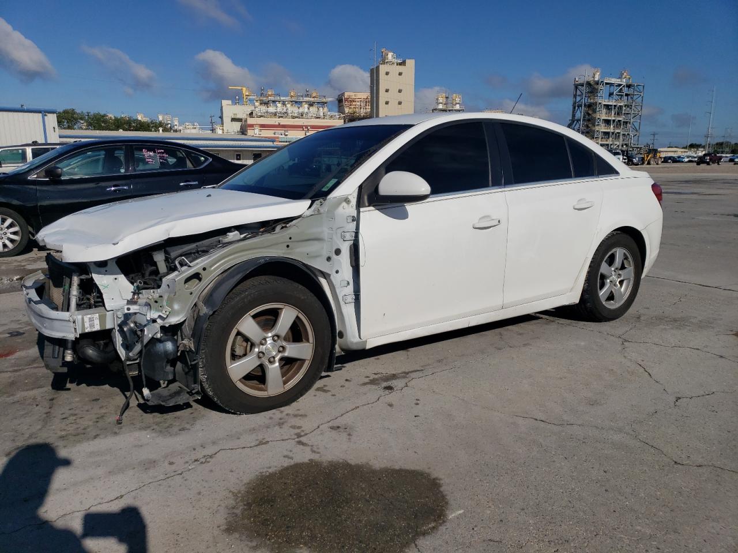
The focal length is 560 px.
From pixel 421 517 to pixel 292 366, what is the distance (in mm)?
1337

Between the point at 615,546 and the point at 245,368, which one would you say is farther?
the point at 245,368

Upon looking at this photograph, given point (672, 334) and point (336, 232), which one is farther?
point (672, 334)

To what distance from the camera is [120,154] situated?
8266mm

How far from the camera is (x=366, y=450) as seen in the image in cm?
299

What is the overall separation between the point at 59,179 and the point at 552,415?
24.8ft

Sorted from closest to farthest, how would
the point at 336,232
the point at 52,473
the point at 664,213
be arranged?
the point at 52,473 → the point at 336,232 → the point at 664,213

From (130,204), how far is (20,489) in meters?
1.91

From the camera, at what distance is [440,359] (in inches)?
170

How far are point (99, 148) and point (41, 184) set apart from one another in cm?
100

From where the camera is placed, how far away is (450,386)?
3807mm

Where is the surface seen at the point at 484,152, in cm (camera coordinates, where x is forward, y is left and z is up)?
(416, -86, 93)

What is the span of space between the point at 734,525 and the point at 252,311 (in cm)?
253

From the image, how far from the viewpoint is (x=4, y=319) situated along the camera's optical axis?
532 centimetres

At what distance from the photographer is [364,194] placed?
352 cm

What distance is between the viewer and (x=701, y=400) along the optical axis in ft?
11.9

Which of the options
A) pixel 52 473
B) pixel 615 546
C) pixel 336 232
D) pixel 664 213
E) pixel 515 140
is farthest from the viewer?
pixel 664 213

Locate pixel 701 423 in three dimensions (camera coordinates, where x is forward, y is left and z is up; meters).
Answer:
(3.31, -1.97, -0.88)

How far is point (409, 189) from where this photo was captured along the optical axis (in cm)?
342

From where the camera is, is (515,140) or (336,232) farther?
(515,140)

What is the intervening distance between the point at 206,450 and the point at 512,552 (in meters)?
1.64

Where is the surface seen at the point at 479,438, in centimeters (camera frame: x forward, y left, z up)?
(312, -62, -91)

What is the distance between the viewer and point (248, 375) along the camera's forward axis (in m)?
3.48
